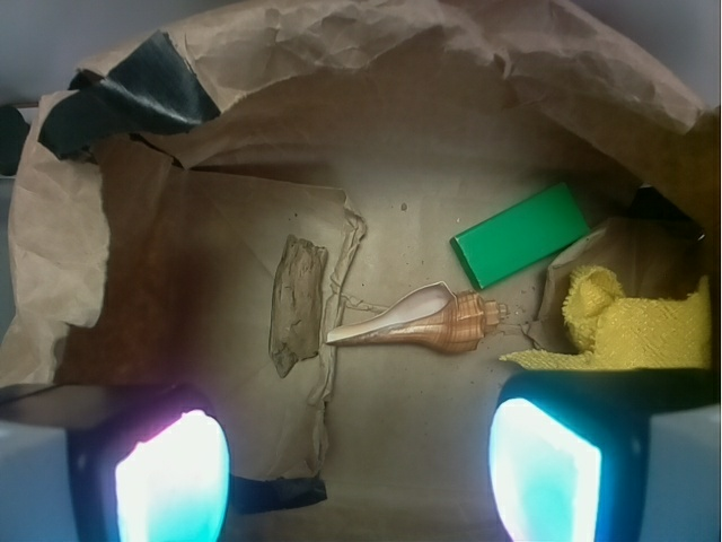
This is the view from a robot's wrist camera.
Along the camera's viewing axis, point [558, 87] is 11.9 centimetres out.
Looking through the camera, point [297, 379] is about 18.6 centimetres away.
From where the picture was taken, the green block at [519, 234] is about 17.8 centimetres away.
Measured from the camera, the wood chip at [296, 303] is 17.8 centimetres away.
The distance from the camera to point [355, 101] comes out to 15.8 centimetres.
Relative to the camera, the tan-orange spiral seashell at [419, 321] sits at a depth of 17.2 centimetres.
